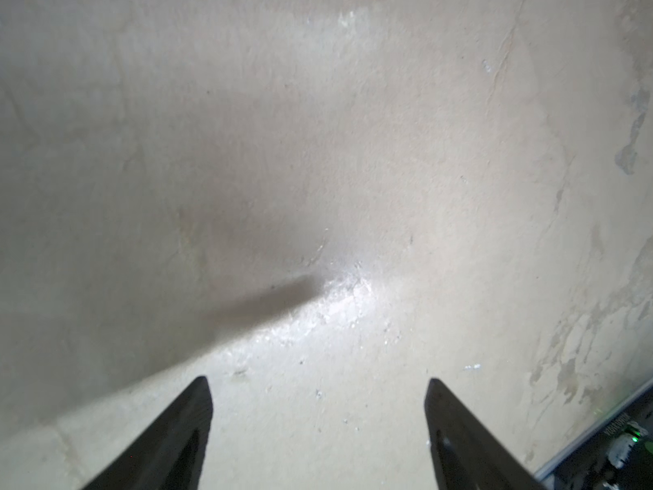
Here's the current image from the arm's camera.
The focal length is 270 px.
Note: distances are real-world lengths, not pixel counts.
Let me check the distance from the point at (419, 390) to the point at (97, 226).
About 0.17 m
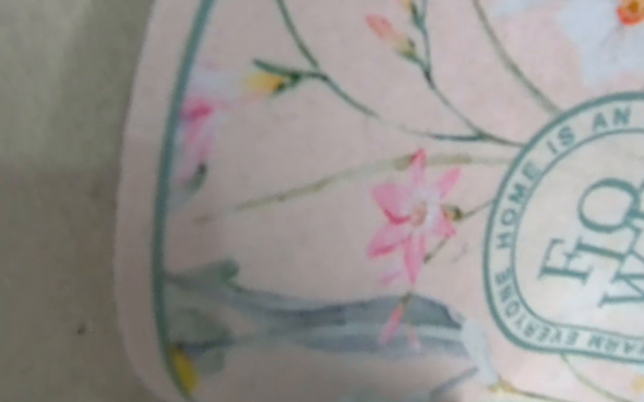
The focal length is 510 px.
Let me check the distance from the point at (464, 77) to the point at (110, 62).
About 0.04 m
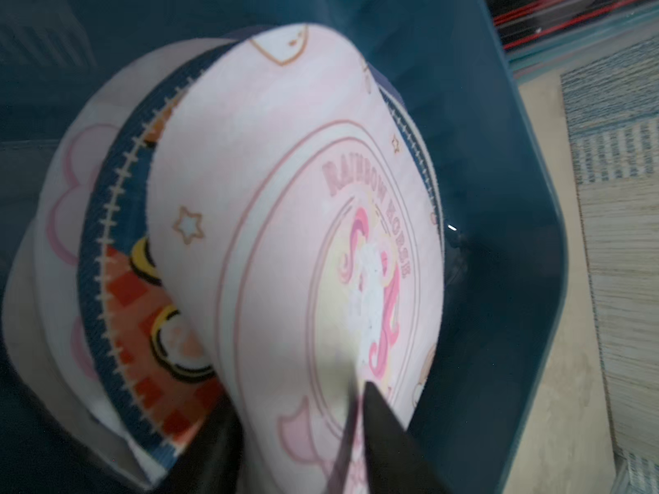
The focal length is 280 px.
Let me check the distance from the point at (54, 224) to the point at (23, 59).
About 0.07 m
